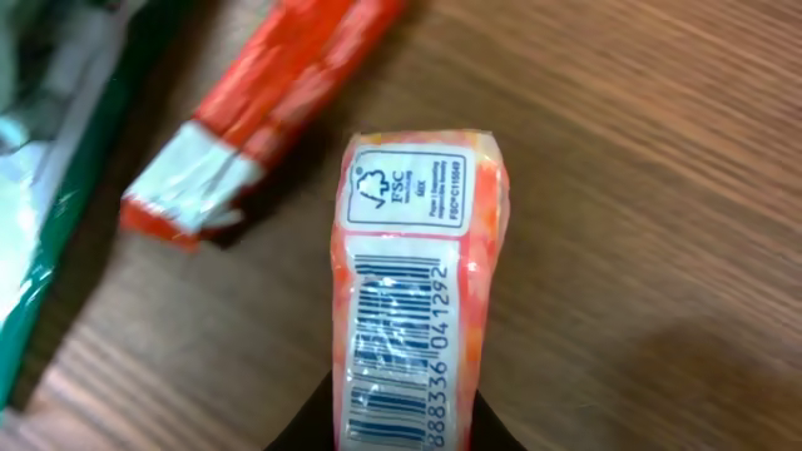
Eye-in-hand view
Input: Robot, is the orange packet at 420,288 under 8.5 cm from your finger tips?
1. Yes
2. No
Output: 1. Yes
